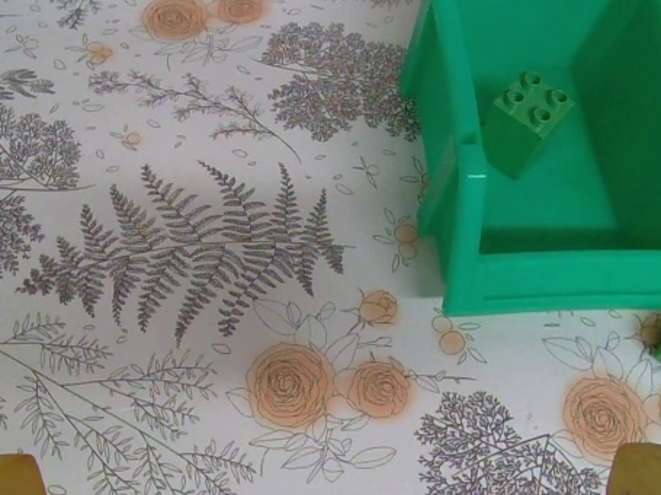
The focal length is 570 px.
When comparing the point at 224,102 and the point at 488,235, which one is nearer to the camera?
the point at 488,235

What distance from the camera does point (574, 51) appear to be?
34.3 centimetres

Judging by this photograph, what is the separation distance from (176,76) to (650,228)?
26.8 centimetres

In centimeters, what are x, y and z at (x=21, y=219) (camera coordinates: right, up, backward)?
(-15.7, 1.4, -28.2)

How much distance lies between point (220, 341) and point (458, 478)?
124 mm

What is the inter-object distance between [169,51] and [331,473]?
0.840 ft

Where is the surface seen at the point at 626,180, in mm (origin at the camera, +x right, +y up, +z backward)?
(155, 35, -301)

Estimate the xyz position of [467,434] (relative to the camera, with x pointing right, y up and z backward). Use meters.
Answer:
(0.062, -0.085, -0.254)

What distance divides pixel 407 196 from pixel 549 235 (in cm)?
7.8

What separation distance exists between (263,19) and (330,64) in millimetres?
54

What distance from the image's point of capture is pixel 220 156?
1.014 feet

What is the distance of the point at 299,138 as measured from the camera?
0.319 meters

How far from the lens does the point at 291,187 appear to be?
0.304 meters

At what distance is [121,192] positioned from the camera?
29.4 centimetres

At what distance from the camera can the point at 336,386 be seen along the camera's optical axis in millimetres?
259

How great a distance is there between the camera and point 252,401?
25.3cm

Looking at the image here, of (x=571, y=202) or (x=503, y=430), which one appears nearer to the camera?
(x=503, y=430)

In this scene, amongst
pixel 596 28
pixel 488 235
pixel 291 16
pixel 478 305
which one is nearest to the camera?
pixel 478 305

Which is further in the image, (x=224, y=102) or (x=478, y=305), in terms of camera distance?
(x=224, y=102)

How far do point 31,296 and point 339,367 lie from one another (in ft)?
0.495

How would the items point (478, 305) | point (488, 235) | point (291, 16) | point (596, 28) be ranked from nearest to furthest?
point (478, 305) < point (488, 235) < point (596, 28) < point (291, 16)

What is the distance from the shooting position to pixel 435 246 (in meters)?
0.296

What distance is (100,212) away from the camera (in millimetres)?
288
